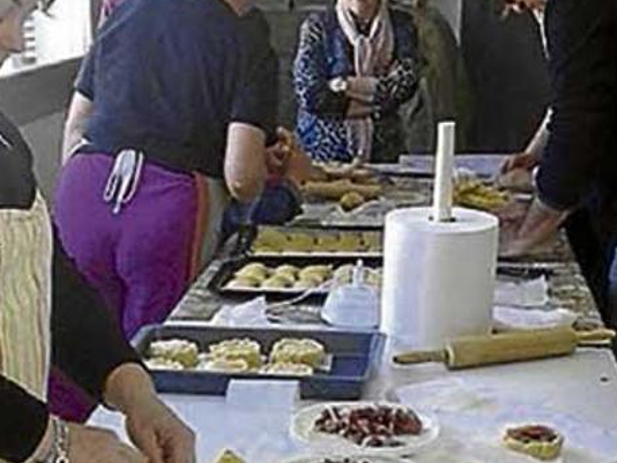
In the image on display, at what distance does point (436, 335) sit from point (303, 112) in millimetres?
2013

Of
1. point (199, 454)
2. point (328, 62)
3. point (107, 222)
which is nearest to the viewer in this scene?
point (199, 454)

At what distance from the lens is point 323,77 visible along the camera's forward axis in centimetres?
377

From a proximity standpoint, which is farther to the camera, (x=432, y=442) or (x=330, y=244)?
(x=330, y=244)

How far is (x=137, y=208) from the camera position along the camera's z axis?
2517mm

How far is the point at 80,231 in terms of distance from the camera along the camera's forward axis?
101 inches

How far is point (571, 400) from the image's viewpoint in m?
1.67

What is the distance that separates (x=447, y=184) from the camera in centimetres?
184

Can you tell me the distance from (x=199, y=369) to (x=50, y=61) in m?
2.35

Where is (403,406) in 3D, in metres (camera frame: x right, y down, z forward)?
(0.12, 0.22, 1.62)

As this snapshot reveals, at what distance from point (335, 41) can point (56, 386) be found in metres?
1.83

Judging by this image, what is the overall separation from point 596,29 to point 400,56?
4.95 ft

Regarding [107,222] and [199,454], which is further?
[107,222]

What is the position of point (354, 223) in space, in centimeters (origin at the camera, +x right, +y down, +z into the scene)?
(9, -2, 260)

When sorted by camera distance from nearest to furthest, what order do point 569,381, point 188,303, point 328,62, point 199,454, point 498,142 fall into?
point 199,454
point 569,381
point 188,303
point 328,62
point 498,142

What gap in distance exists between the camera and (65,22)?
3996 millimetres

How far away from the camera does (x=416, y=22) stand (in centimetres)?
430

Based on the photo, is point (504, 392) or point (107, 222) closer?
point (504, 392)

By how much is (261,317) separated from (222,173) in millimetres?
620

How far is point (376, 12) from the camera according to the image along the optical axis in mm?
3846

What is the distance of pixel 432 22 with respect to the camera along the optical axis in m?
4.76

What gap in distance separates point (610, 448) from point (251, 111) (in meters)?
1.14

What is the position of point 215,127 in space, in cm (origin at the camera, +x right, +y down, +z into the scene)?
(-18, -21, 251)
